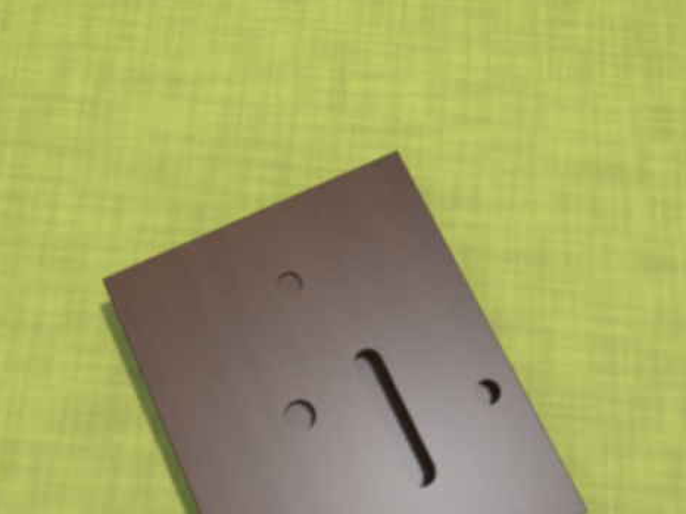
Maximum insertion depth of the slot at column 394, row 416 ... 1.4 cm
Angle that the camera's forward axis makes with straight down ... 16 degrees
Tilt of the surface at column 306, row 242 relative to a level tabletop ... 0 degrees
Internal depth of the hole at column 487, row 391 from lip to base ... 0.9 cm
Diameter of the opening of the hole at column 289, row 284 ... 0.7 cm
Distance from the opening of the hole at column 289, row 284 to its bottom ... 0.3 cm
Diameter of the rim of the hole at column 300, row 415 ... 0.8 cm
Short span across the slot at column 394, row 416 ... 0.8 cm
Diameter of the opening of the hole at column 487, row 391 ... 0.7 cm
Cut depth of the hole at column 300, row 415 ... 0.8 cm
